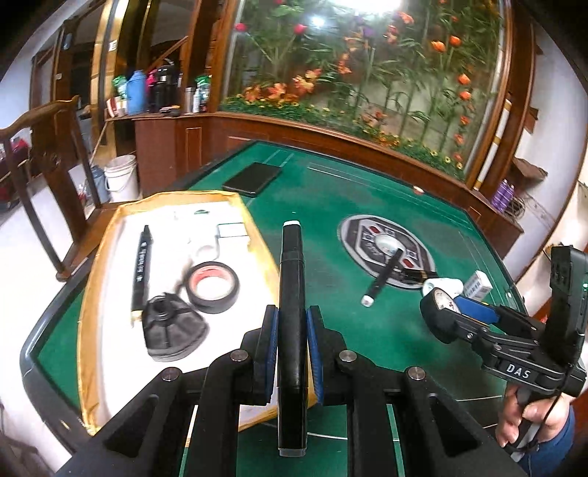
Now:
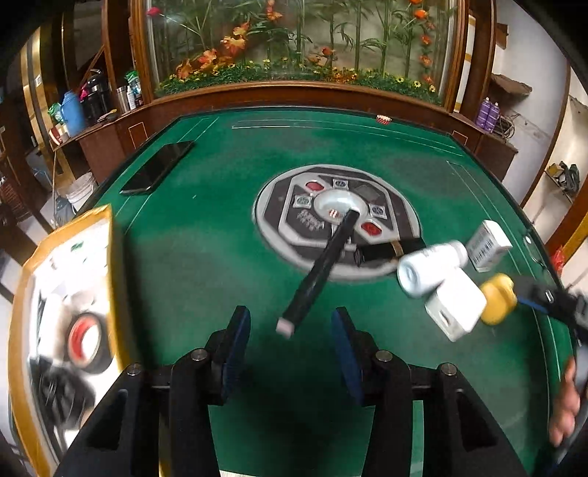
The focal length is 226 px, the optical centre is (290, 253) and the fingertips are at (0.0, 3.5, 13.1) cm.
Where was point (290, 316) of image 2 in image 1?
[369, 295]
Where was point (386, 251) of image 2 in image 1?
[418, 275]
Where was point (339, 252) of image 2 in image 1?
[392, 270]
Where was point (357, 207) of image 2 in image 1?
[401, 248]
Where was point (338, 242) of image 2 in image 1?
[391, 263]
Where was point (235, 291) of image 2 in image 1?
[333, 277]
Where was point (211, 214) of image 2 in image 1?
[309, 228]
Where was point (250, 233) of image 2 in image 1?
[338, 247]
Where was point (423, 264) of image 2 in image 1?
[438, 284]
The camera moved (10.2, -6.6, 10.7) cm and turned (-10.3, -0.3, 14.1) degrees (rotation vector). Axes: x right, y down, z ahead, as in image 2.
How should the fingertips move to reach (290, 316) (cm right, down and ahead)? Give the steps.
Match in image 1: (369, 295)
Lens distortion: too large to triangulate
Estimated depth ≈ 15.4 cm
Right of the camera = (x - centre x) × depth / focal length = (290 - 290) × 15.4 / 226 = 0.0 cm
Down from the camera = (y - centre y) × depth / focal length = (316 - 253) × 15.4 / 226 = 4.3 cm
Offset = (right, down, depth) - fingertips = (0.0, 4.3, 15.4) - (0.0, 3.5, 13.1) = (0.0, 0.8, 2.3) cm
Would the fingertips close on that exact spot? no
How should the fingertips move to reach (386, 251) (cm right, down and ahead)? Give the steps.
Match in image 1: (418, 275)
Lens distortion: large, but it has little effect on this depth
Corrected for the turn = (418, 275) rotated by (10.3, 0.3, -14.1) degrees = (418, 202)
Shift in y = 202 - 251 = -49 px
Pixels from centre = 202 - 253 = -51 px
Depth = (focal length × move down - pixels from centre × move ahead) / shift = (226 × (-6.6) - (-51) × 10.7) / (-49) = (-1491.6 - (-545.7)) / (-49) = -945.9 / (-49) = 19.3 cm
Right of the camera ≈ 8.8 cm
Down from the camera ≈ -0.2 cm
Offset = (right, down, depth) - fingertips = (8.8, -0.2, 19.3) - (0.0, 3.5, 13.1) = (8.8, -3.7, 6.2) cm
Would the fingertips close on that exact spot? no
